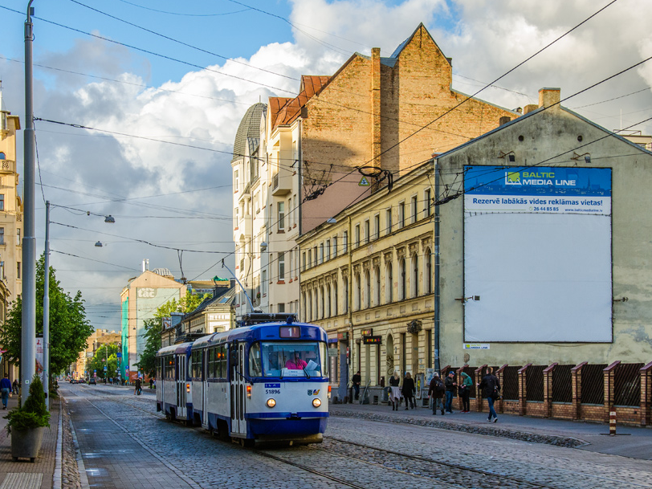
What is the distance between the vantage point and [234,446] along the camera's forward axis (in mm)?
22128

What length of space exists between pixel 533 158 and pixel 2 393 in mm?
26600

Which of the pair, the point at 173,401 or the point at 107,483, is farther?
the point at 173,401

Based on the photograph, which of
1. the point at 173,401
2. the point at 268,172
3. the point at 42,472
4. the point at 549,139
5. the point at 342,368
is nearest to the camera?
the point at 42,472

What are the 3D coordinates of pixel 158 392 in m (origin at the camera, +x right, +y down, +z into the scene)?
(-6.64, 5.86, 38.08)

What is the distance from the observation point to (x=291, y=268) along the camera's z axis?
69.8 m

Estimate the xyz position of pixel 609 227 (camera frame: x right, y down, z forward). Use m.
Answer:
(12.34, -0.73, 42.57)

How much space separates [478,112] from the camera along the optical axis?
190 ft

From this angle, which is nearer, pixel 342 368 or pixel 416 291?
pixel 416 291

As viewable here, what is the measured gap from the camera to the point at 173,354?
3296 centimetres

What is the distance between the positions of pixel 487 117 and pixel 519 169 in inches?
643

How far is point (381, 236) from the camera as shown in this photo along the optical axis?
4940 centimetres

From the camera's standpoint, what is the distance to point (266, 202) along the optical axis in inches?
2868

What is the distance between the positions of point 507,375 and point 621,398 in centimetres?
773

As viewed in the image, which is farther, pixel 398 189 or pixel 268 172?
pixel 268 172

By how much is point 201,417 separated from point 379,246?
2389 cm

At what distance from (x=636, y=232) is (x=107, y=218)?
74.9 feet

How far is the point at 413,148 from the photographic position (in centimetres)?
5822

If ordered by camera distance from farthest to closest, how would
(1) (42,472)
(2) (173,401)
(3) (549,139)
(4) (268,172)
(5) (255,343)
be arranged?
(4) (268,172)
(3) (549,139)
(2) (173,401)
(5) (255,343)
(1) (42,472)

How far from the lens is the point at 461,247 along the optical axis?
4191 cm

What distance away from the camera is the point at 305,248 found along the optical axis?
65.8 metres

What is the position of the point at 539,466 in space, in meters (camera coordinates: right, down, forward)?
(3.72, 3.86, 16.96)

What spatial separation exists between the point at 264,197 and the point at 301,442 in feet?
171
